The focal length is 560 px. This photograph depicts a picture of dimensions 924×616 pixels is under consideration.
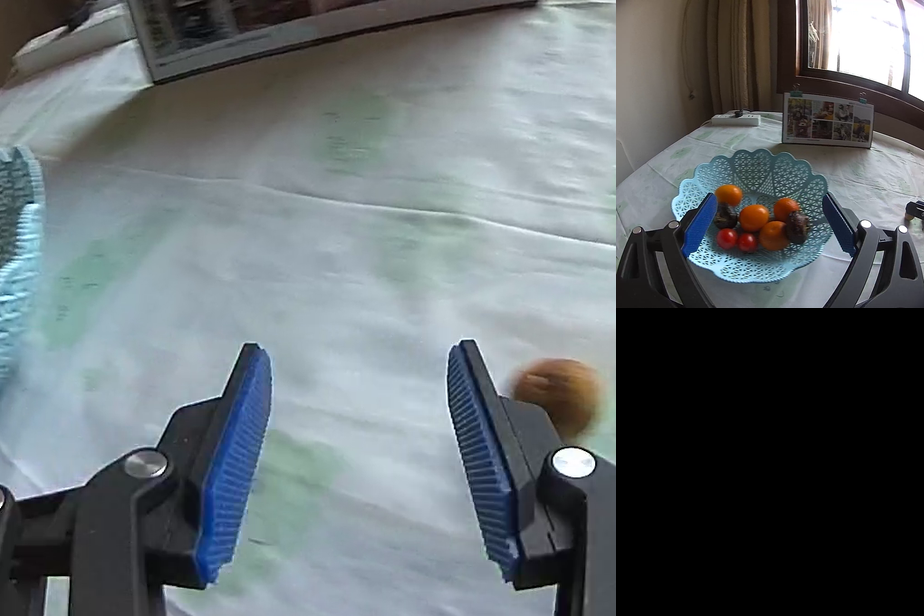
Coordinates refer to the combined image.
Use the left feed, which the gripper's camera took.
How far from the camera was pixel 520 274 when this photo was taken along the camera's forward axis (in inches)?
7.51

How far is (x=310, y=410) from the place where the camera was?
19.0cm

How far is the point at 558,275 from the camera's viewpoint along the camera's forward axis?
7.25 inches

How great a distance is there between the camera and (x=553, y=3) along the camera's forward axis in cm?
28.4

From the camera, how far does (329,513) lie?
166mm

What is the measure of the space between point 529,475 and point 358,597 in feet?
0.305

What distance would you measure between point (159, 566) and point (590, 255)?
17.5 cm

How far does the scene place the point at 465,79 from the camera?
0.268 m

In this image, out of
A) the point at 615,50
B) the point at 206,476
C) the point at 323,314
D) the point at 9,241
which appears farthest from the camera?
the point at 9,241

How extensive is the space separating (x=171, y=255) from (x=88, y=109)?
0.776 ft

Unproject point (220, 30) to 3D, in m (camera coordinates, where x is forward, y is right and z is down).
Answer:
(0.358, -0.066, -0.194)

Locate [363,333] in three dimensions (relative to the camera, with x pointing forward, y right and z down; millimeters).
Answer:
(201, 20, 9)

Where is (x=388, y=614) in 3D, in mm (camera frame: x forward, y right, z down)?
(142, 20, 89)

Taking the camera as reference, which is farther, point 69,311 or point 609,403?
point 69,311

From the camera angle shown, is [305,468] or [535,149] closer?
[305,468]

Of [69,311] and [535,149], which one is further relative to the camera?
[69,311]

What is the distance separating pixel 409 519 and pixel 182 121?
0.286m

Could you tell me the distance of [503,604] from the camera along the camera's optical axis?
0.132 metres

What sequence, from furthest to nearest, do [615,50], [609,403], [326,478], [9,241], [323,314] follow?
1. [9,241]
2. [615,50]
3. [323,314]
4. [326,478]
5. [609,403]

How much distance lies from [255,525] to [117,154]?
0.884 ft

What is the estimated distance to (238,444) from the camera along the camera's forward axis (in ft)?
0.309

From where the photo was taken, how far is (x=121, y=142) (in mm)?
358

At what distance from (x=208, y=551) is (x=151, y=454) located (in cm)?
1.9
